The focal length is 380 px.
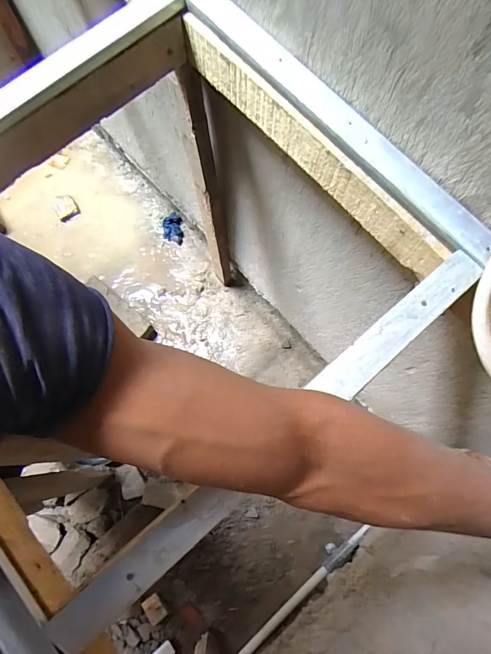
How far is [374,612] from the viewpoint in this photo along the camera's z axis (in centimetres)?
65.6

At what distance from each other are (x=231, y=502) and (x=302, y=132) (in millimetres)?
421

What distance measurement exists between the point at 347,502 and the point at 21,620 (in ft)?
0.941

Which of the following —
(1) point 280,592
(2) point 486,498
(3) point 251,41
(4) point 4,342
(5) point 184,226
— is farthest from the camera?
(5) point 184,226

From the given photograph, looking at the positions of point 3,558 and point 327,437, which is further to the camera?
point 3,558

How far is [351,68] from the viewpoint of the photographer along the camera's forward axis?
1.382 feet

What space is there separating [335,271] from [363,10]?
0.409m

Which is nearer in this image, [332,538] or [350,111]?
[350,111]

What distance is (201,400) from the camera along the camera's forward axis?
22.7 centimetres

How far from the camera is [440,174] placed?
1.364 feet

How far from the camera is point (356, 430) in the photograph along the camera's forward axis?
0.268m

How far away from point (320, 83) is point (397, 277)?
283 millimetres

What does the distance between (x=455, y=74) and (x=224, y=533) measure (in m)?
1.136

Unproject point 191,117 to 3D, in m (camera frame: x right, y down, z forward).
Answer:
(-0.092, -0.350, 0.672)

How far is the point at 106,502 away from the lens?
1.143 meters

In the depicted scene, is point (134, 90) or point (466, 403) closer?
point (134, 90)

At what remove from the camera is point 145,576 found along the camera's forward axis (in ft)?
1.009

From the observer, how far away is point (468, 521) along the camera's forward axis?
0.948 ft

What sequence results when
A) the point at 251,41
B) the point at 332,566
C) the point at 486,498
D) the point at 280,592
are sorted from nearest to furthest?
1. the point at 486,498
2. the point at 251,41
3. the point at 332,566
4. the point at 280,592

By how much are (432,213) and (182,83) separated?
1.455 feet

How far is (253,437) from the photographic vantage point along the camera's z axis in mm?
234

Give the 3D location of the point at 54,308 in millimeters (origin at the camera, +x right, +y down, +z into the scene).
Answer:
(-92, -8, 183)

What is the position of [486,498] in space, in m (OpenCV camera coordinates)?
(0.187, 0.134, 0.291)
